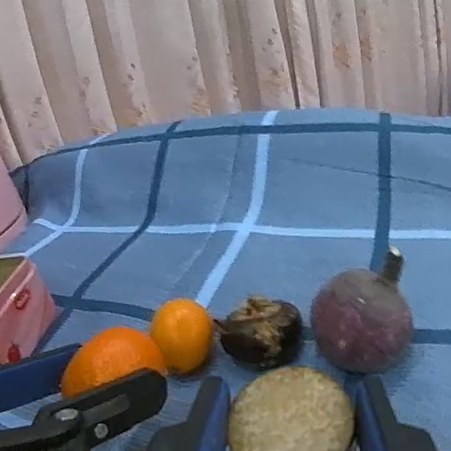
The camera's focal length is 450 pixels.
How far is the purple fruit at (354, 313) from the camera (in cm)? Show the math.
Actual span: about 4.6 cm
Edge pixels: (311, 321), (407, 305)
Apparent span = sqrt((407 - 311)^2 + (321 - 305)^2) = 97 px
Depth = focal length * actual span / apparent span = 450 * 4.6 / 97 = 21.3 cm
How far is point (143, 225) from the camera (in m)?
0.392
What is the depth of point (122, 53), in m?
1.037
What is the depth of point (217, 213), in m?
0.373
